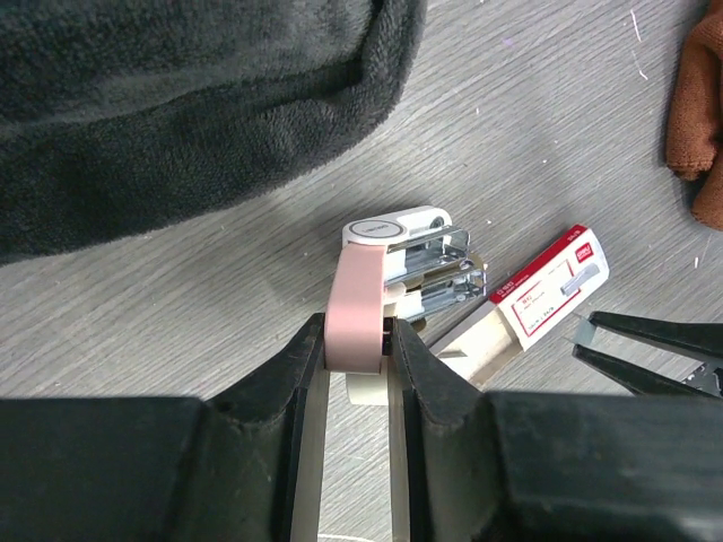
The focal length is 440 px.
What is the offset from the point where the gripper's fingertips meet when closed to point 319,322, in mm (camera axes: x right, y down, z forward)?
(-10, -2, -19)

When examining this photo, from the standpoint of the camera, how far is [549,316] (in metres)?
0.25

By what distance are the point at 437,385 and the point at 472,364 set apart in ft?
0.58

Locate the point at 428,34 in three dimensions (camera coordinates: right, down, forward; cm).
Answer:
(2.9, -10.4, 19.2)

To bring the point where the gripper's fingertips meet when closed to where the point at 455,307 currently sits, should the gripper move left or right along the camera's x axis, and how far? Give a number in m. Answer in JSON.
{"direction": "right", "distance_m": 0.053}

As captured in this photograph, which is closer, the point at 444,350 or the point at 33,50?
the point at 33,50

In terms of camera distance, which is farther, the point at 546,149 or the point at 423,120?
the point at 546,149

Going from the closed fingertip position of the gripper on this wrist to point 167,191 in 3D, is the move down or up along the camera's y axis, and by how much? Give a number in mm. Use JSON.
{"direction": "up", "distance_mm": 40}

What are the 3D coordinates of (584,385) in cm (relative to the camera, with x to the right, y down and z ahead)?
(15.2, 7.7, 30.0)

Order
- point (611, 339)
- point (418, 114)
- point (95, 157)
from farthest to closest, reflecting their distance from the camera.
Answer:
1. point (611, 339)
2. point (418, 114)
3. point (95, 157)

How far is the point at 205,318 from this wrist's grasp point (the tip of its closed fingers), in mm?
77

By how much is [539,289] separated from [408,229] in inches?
4.10

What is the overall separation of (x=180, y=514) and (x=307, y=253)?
0.565ft

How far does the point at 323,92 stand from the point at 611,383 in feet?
0.96

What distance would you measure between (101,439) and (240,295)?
16.5cm

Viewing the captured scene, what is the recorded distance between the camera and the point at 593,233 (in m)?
0.26

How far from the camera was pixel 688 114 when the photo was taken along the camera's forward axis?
247 millimetres

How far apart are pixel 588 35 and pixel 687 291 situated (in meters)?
0.20

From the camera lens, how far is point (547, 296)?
0.808ft

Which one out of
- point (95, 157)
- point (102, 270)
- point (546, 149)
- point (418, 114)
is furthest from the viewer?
point (546, 149)

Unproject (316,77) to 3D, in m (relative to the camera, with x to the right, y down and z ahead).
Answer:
(-0.013, -0.057, 0.129)

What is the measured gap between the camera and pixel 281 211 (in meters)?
0.19

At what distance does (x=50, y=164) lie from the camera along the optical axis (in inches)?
4.48

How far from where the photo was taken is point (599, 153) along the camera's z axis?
247 millimetres

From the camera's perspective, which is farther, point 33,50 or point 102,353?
point 102,353

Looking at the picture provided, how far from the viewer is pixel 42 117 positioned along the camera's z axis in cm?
8.8

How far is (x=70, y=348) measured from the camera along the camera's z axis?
174 millimetres
